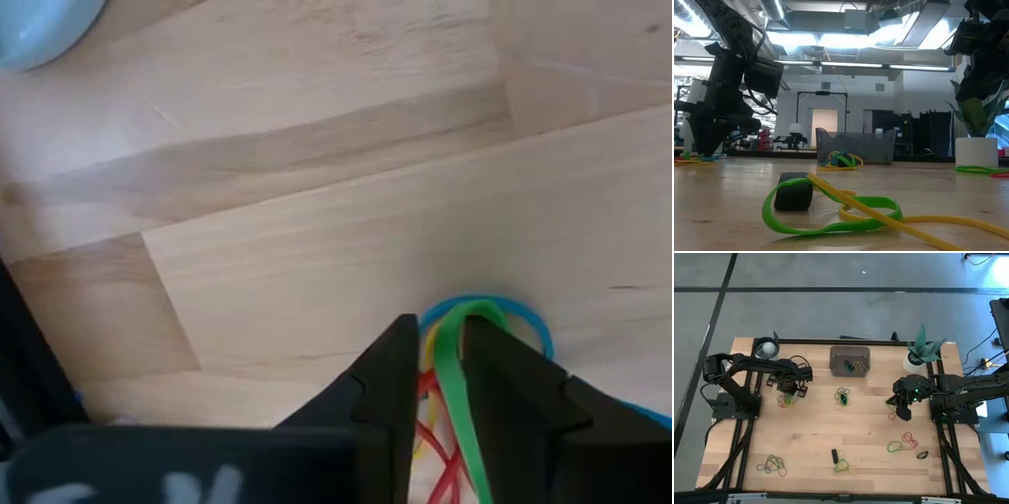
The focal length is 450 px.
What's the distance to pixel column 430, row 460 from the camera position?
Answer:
13.1 centimeters
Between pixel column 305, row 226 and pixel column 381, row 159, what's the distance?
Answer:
2.7 centimeters
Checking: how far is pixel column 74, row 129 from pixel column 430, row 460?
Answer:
13.7 centimeters
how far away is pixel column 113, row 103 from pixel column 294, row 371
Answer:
8.8 centimeters
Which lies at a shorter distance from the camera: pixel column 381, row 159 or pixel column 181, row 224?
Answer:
pixel column 381, row 159
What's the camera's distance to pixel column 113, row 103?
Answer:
12.5 centimeters
